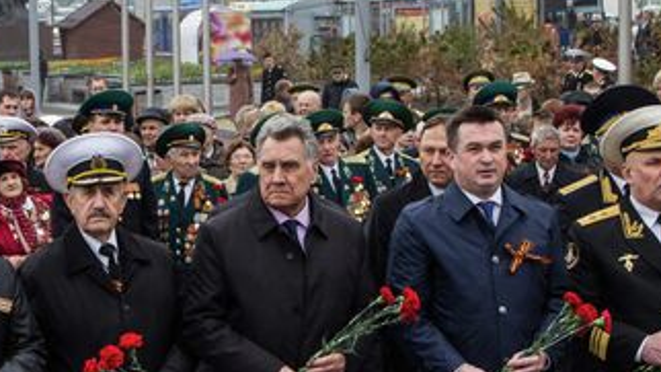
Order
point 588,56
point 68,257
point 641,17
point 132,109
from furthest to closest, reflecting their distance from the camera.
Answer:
1. point 641,17
2. point 588,56
3. point 132,109
4. point 68,257

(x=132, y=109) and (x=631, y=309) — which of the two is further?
(x=132, y=109)

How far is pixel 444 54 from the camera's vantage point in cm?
3351

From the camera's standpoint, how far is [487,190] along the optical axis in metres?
7.26

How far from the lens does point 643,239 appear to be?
748 centimetres

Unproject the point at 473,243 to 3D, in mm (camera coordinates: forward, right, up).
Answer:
(7265, 502, -204)

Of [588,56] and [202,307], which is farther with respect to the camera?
[588,56]

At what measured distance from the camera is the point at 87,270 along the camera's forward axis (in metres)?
6.69

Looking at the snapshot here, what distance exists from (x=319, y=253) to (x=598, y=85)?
16.1m

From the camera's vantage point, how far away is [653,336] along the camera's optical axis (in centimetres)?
729

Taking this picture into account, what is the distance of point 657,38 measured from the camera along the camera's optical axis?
35.6m

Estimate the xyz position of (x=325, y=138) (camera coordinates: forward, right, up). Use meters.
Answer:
(11.73, -0.03, 0.27)

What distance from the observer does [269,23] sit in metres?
53.7

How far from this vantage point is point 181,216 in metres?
11.1

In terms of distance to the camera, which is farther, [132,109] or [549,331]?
[132,109]

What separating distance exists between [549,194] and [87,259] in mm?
4660

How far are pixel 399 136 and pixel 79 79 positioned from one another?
35.1 meters

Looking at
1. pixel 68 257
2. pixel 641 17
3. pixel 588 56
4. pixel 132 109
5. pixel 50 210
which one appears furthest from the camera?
pixel 641 17

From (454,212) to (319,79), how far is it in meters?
29.4

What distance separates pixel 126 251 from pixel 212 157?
31.3 feet

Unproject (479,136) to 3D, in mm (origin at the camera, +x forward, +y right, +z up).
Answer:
(7315, 526, 174)

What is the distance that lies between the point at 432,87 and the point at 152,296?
2709 centimetres

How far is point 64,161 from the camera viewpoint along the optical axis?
6945 mm
